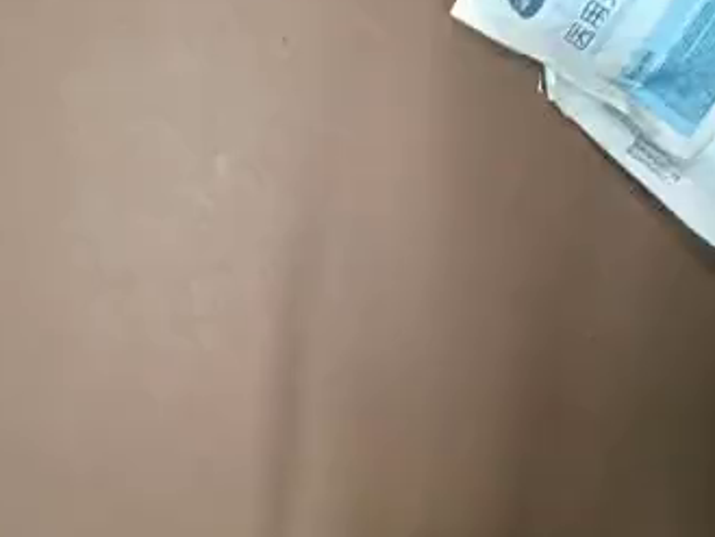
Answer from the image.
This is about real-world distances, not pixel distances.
the spot at 705,151–the spot at 85,520 distance: 17.8 inches
closer one (the spot at 220,240, the spot at 85,520): the spot at 220,240
dist the spot at 196,248 to the spot at 492,407: 8.1 inches
measured depth of the spot at 705,151: 17.6 inches
the spot at 196,248 distance to camera: 19.4 inches
the spot at 576,448 z-depth: 21.0 inches
depth of the spot at 492,407: 20.7 inches
